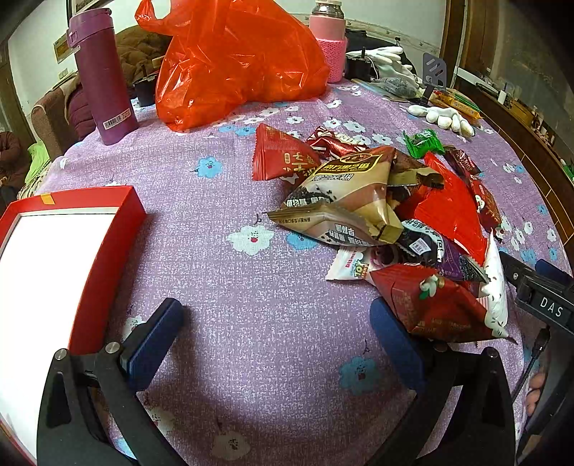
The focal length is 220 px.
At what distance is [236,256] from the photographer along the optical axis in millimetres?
130

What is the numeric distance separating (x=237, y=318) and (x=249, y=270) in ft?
0.095

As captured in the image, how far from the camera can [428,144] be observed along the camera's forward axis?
0.187m

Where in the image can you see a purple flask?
[100,79]

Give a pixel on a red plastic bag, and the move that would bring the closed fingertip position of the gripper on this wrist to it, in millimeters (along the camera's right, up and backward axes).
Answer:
(236,60), offset (-48, 244, -70)

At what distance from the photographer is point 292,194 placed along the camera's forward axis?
0.128 m

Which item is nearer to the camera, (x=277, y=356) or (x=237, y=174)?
(x=277, y=356)

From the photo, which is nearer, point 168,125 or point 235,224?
point 235,224

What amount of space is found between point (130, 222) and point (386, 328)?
16.4cm

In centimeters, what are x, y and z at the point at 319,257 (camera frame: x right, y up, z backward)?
(2.5, -1.3, -12.9)

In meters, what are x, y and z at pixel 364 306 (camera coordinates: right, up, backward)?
(0.048, -0.039, -0.111)

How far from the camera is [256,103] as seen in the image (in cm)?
25.8

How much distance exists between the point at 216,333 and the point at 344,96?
0.356 m

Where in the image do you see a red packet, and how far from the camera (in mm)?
[434,308], 61 mm

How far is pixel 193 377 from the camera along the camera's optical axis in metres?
0.088

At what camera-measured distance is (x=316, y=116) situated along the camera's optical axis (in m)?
0.236

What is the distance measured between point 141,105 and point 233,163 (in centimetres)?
31.8

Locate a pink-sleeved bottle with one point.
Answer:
(330, 39)

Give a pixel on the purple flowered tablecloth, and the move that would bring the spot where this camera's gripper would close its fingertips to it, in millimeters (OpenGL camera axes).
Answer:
[222, 179], offset (-43, 80, -41)

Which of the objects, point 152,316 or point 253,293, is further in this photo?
point 253,293

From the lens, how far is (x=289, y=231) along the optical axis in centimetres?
14.1

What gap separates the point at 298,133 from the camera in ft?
0.695
